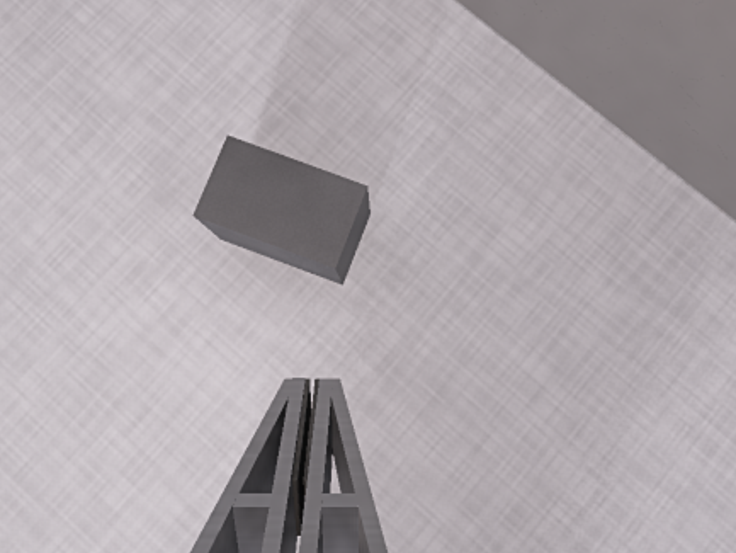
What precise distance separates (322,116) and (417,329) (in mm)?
99

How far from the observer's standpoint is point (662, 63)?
1.799 ft

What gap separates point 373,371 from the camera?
281 millimetres

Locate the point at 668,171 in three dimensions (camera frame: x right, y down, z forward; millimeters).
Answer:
(127, -44, 290)

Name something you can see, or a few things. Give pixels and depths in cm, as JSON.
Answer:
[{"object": "block", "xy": [284, 210], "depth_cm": 24.8}]

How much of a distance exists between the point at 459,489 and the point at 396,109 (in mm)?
158

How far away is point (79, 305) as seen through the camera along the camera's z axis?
28.8 cm

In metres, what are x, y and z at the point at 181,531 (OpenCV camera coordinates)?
(-0.072, 0.098, 0.274)

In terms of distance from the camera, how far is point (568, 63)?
0.645 meters

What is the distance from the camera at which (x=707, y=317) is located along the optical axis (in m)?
0.280

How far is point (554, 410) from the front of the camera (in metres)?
0.276

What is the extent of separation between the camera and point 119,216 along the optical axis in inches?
11.54

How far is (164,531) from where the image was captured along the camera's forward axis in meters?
0.274
